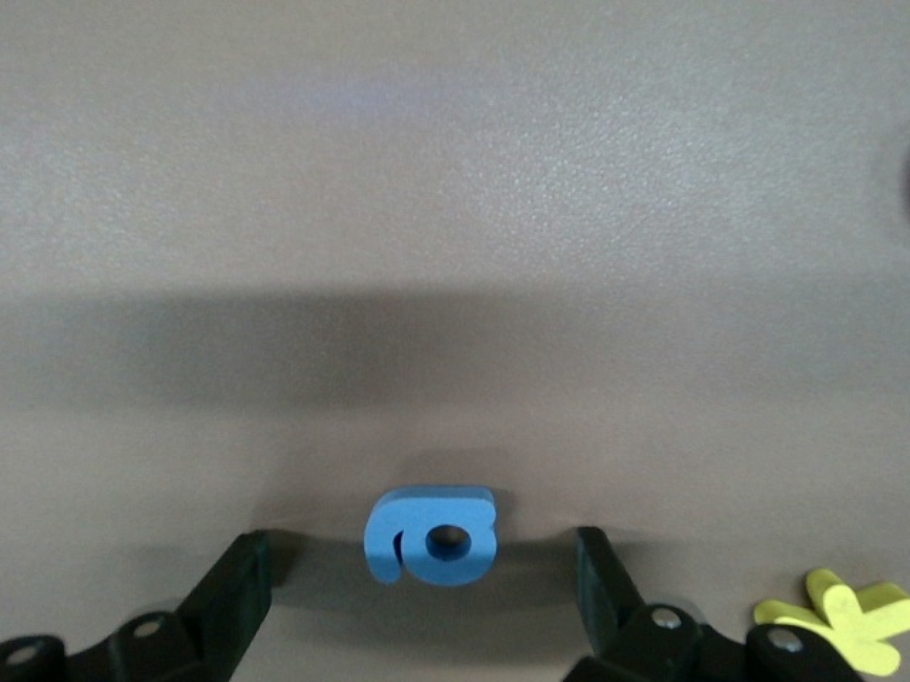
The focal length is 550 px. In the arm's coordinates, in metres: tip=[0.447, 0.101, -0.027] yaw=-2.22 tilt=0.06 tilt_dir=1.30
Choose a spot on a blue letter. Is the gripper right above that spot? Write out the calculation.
Blue letter: pixel (431, 537)
Spot straight below the gripper: (422, 543)
Gap right in the picture: about 0.006 m
Gap up in the picture: about 0.016 m
Picture right, in the arm's axes = (cos(yaw), sin(yaw)) = (cos(-2.22), sin(-2.22)) = (-0.605, -0.797)
Picture up, in the arm's axes = (-sin(yaw), cos(yaw)) = (0.797, -0.605)
Move = gap right * picture right + gap up * picture up = 0.006 * (-0.605, -0.797) + 0.016 * (0.797, -0.605) = (0.009, -0.014) m
New position = tip + move = (0.447, 0.101) + (0.009, -0.014) = (0.456, 0.087) m
Distance to move = sqrt(0.009^2 + (-0.014)^2) = 0.017 m
Lined up (within 0.02 m)? 0.017 < 0.02, so yes
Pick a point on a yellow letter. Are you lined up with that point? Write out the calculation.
Yellow letter: pixel (839, 617)
Spot straight below the gripper: (422, 543)
Gap right in the picture: about 0.102 m
Gap up in the picture: about -0.003 m
Picture right, in the arm's axes = (cos(yaw), sin(yaw)) = (cos(-2.22), sin(-2.22)) = (-0.605, -0.797)
Picture up, in the arm's axes = (-sin(yaw), cos(yaw)) = (0.797, -0.605)
Move = gap right * picture right + gap up * picture up = 0.102 * (-0.605, -0.797) + (-0.003) * (0.797, -0.605) = (-0.064, -0.079) m
New position = tip + move = (0.447, 0.101) + (-0.064, -0.079) = (0.383, 0.022) m
Distance to move = sqrt((-0.064)^2 + (-0.079)^2) = 0.102 m
Lined up (within 0.02 m)? 0.102 >= 0.02, so no
